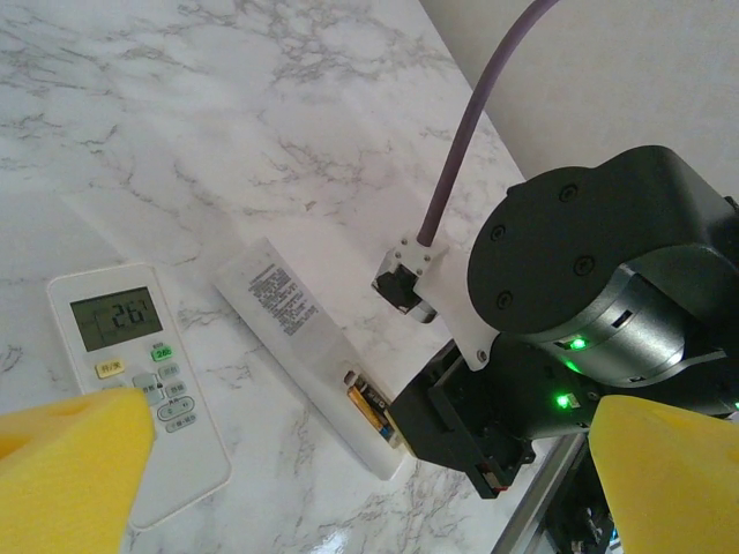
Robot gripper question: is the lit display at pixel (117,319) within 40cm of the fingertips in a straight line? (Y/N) Y
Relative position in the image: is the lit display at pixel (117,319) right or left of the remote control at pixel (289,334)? left
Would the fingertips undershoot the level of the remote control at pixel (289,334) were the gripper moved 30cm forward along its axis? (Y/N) N
